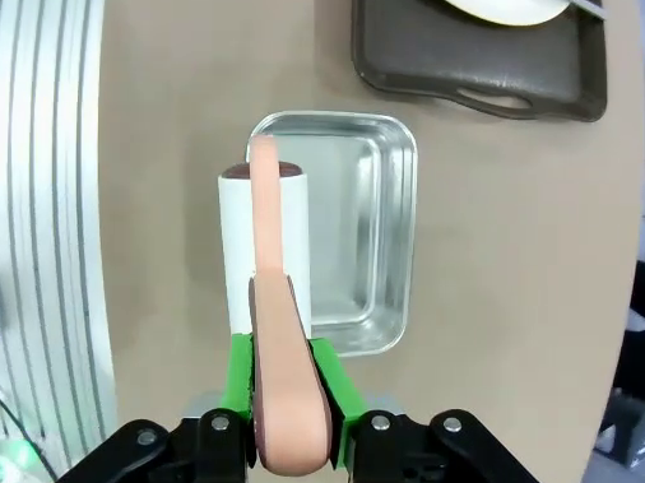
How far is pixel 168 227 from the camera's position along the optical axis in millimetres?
360

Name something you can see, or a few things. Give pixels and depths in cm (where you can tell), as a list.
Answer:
- pan (363, 232): 39.1 cm
- lint roller (249, 246)

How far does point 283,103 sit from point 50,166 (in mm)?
291

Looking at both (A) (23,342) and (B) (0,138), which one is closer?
(B) (0,138)

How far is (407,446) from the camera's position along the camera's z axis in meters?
0.102

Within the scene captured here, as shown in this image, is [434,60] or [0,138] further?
[0,138]

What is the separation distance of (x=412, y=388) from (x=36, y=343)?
44.3cm

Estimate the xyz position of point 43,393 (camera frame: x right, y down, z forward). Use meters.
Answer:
(-0.353, 0.193, 0.493)

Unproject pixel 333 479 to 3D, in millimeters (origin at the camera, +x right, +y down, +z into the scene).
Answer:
(14, 246, 436)

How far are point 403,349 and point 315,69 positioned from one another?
26.6 centimetres

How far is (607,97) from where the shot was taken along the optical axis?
0.411 m

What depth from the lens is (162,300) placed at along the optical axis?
0.368 meters

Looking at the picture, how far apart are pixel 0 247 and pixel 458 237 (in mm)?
508

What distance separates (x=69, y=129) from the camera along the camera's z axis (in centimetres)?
45.5

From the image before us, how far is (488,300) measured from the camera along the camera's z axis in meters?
0.443

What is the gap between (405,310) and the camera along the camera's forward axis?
0.358m

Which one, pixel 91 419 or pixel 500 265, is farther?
pixel 91 419

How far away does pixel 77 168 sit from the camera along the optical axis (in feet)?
1.526
